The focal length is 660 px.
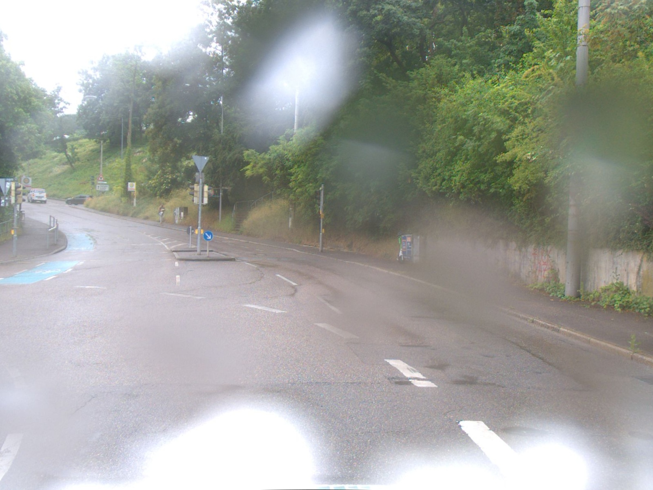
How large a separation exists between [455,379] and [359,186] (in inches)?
964

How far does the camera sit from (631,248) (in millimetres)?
13570

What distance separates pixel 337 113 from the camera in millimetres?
32408

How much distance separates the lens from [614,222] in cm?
1415

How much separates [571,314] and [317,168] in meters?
27.7

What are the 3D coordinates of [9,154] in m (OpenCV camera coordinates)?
(-17.76, -4.84, 36.51)

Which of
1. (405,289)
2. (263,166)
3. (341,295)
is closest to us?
(341,295)

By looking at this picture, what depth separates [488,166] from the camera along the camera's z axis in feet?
64.6

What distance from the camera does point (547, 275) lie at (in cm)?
1744

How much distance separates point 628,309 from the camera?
13.1 metres

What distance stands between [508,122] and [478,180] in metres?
3.10

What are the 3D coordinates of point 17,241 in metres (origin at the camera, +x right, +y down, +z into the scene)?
(-16.75, -0.16, 35.41)

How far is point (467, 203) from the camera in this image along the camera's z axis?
21.9 metres

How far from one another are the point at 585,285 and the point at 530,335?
5.18 meters

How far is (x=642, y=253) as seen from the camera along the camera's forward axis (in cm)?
1334

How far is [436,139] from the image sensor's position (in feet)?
75.5

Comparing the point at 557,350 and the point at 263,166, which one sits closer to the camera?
the point at 557,350

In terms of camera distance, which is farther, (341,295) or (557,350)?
(341,295)

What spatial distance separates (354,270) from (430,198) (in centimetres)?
386

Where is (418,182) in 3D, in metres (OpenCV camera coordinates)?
(3.34, -2.15, 24.00)

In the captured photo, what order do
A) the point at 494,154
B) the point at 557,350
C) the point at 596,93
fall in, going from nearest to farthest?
the point at 557,350, the point at 596,93, the point at 494,154

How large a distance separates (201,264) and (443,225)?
9307 mm

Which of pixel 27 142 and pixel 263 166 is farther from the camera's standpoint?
pixel 263 166
